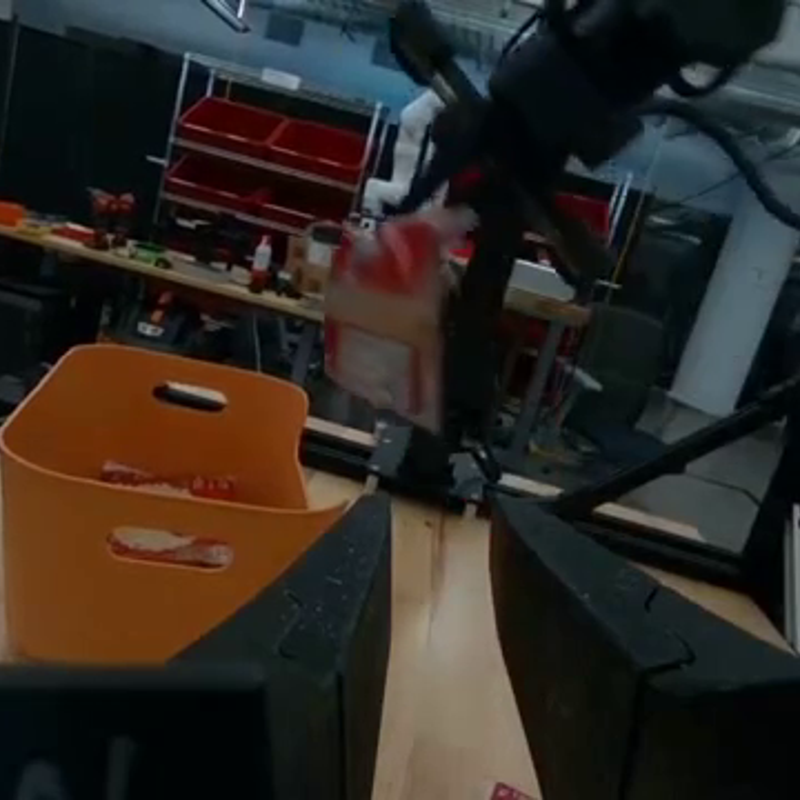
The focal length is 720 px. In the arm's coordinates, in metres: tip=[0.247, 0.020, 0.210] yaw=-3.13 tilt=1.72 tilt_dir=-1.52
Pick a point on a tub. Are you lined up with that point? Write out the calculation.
Tub: at (147, 545)
Where the gripper would land if lowered straight down: below the image
Offset right in the image ≈ -0.098 m
Offset up in the image ≈ 0.246 m
Image right, in the arm's axes = (cos(yaw), sin(yaw)) = (cos(-3.13), sin(-3.13)) = (-1.000, -0.012)
Image up, in the arm's axes = (-sin(yaw), cos(yaw)) = (0.012, -1.000)
Move = offset right · image right + offset up · image up = -0.098 · (-1.000, -0.012) + 0.246 · (0.012, -1.000) = (0.101, -0.245) m
Target = tip + move = (0.247, 0.020) + (0.101, -0.245) = (0.348, -0.225) m
Distance to move = √(0.101² + (-0.245)²) = 0.265 m
Lined up (within 0.02 m)? 0.265 ≥ 0.02, so no
